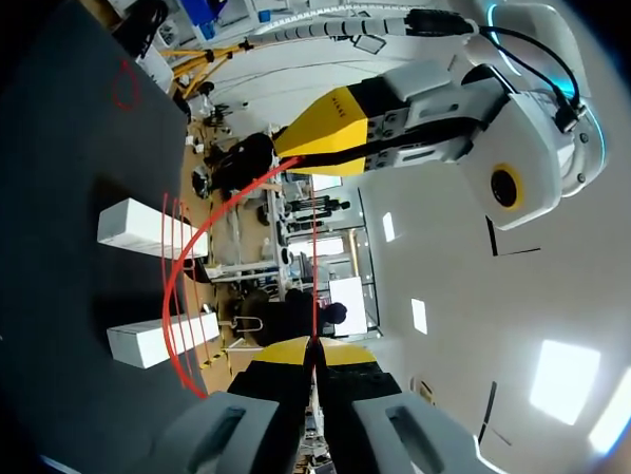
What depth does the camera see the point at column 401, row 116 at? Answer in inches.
The distance between the lens and the point at column 401, row 116 is 3.5 in.
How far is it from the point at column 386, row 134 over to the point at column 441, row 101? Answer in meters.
In the real scene, the point at column 386, row 134 and the point at column 441, row 101 are separated by 0.035 m, point to point.
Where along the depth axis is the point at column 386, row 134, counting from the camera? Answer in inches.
The point at column 386, row 134 lies at roughly 4.0 in from the camera.
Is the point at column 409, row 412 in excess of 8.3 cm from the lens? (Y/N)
N
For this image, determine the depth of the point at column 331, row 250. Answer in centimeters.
From the viewpoint of this photo, the point at column 331, row 250 is 598.6 cm away.
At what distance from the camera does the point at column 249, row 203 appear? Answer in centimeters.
From where the picture was taken, the point at column 249, row 203 is about 238.0 cm away.
